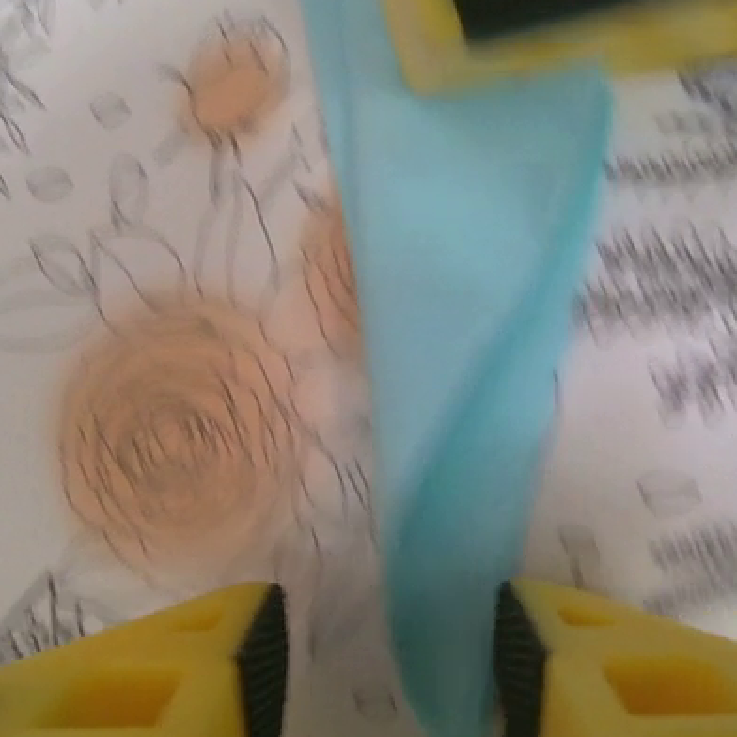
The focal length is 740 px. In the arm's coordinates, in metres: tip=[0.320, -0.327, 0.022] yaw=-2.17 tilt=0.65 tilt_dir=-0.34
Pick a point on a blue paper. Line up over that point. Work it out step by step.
Blue paper: at (470, 188)
Spot straight below the gripper: (400, 605)
Gap right in the image: about 0.012 m
Gap up in the image: about 0.058 m
Image right, in the arm's axes = (cos(yaw), sin(yaw)) = (cos(-2.17), sin(-2.17)) = (-0.564, -0.826)
Image up, in the arm's axes = (-sin(yaw), cos(yaw)) = (0.826, -0.564)
Move = gap right * image right + gap up * image up = 0.012 * (-0.564, -0.826) + 0.058 * (0.826, -0.564) = (0.041, -0.043) m
Goal = tip + move = (0.320, -0.327) + (0.041, -0.043) = (0.361, -0.370) m
Length of the move = sqrt(0.041^2 + (-0.043)^2) = 0.059 m
Already lined up (within 0.02 m)? 0.059 >= 0.02, so no
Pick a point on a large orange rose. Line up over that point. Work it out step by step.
Large orange rose: at (177, 439)
Spot straight below the gripper: (400, 605)
Gap right in the image: about -0.033 m
Gap up in the image: about 0.023 m
Image right, in the arm's axes = (cos(yaw), sin(yaw)) = (cos(-2.17), sin(-2.17)) = (-0.564, -0.826)
Image up, in the arm's axes = (-sin(yaw), cos(yaw)) = (0.826, -0.564)
Move = gap right * image right + gap up * image up = -0.033 * (-0.564, -0.826) + 0.023 * (0.826, -0.564) = (0.038, 0.014) m
Goal = tip + move = (0.320, -0.327) + (0.038, 0.014) = (0.358, -0.313) m
Length of the move = sqrt(0.038^2 + 0.014^2) = 0.040 m
Already lined up (within 0.02 m)? 0.040 >= 0.02, so no
